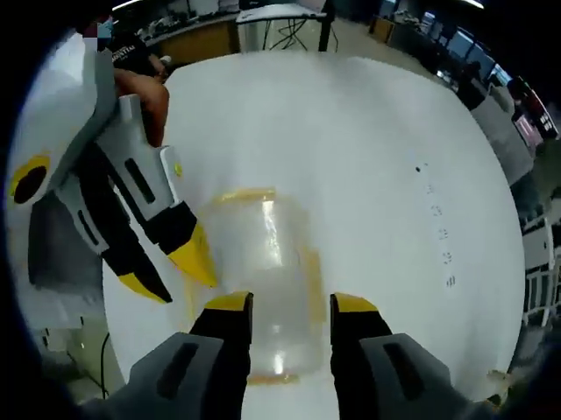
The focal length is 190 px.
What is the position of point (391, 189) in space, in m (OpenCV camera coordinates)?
(0.159, -0.037, 0.255)

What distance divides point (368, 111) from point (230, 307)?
40.1cm

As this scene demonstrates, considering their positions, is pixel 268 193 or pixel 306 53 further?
pixel 306 53

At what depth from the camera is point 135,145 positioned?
0.060 meters

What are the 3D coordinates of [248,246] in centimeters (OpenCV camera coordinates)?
(-4.8, 4.1, 22.0)

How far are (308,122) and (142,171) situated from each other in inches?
11.19

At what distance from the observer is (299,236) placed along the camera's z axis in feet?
0.743

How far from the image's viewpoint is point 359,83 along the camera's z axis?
36.2cm

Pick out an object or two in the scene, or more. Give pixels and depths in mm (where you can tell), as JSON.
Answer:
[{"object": "white table", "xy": [377, 132], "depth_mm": 297}, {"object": "clear plastic container", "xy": [263, 255]}]

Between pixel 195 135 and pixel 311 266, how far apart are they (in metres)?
0.288

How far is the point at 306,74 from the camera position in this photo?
0.361 meters

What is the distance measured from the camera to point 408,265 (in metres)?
0.215

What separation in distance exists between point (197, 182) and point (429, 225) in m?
0.369

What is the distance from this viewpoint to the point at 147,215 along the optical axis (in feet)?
0.249

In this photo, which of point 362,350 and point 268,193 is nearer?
point 362,350

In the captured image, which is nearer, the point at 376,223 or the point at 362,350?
the point at 362,350

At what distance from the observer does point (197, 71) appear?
0.381 m

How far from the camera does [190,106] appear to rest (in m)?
0.313
